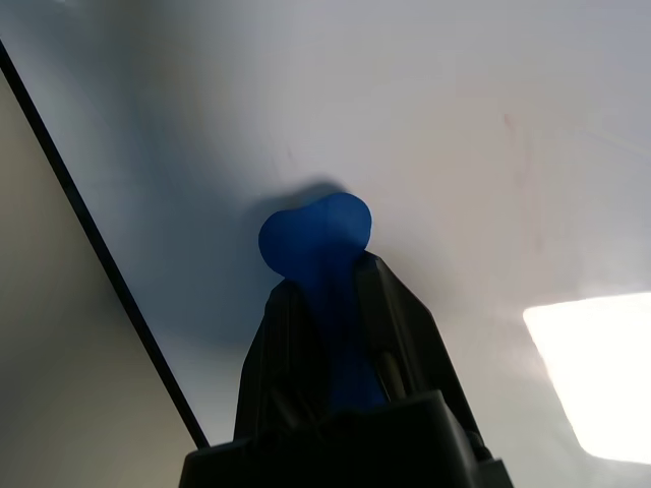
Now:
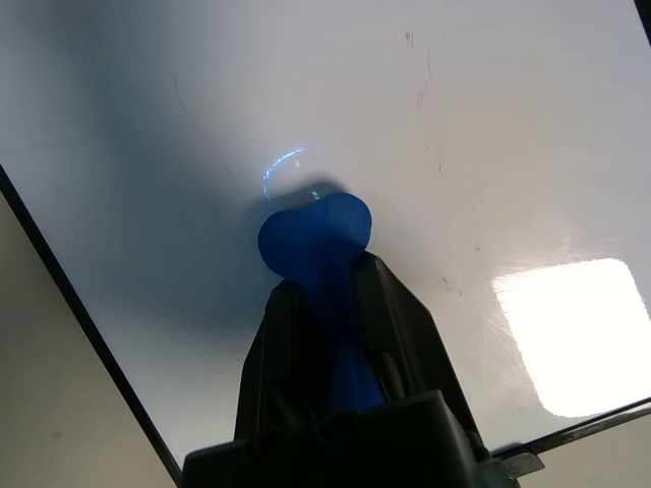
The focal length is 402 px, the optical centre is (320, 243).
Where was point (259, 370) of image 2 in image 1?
on the gripper
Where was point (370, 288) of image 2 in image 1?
on the gripper
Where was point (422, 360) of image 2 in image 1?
on the gripper
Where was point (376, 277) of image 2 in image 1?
on the gripper
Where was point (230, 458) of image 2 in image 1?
on the gripper
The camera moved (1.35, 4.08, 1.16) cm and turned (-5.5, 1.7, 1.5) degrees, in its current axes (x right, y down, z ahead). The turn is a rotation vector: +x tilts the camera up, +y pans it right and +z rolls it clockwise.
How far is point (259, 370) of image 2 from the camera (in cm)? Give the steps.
Match in image 1: it moves with the camera, so can't triangulate
Depth by eye ≈ 9.9 cm
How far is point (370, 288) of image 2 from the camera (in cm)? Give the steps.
Match in image 1: it moves with the camera, so can't triangulate
Depth by eye ≈ 10.9 cm
